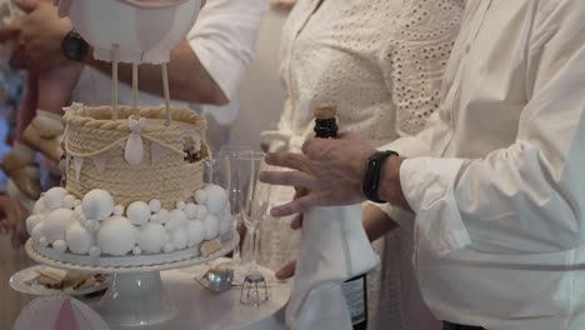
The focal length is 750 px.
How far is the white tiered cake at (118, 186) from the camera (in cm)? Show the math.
Endpoints: (27, 220), (232, 220)
Physical span ≈ 29.0 cm
Span in the image = 232 - 27 = 205 px
Depth = focal length · physical span / span in the image = 750 · 29.0 / 205 = 106.1 cm
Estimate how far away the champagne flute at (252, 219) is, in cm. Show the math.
Endpoints: (254, 152), (254, 305)
Physical span ≈ 25.9 cm
Span in the image = 305 - 152 = 153 px
Depth = focal length · physical span / span in the image = 750 · 25.9 / 153 = 127.0 cm
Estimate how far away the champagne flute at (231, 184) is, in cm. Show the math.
Endpoints: (235, 147), (224, 265)
Physical span ≈ 19.7 cm
Span in the image = √((235 - 224)² + (265 - 147)²) = 119 px
Depth = focal length · physical span / span in the image = 750 · 19.7 / 119 = 124.2 cm
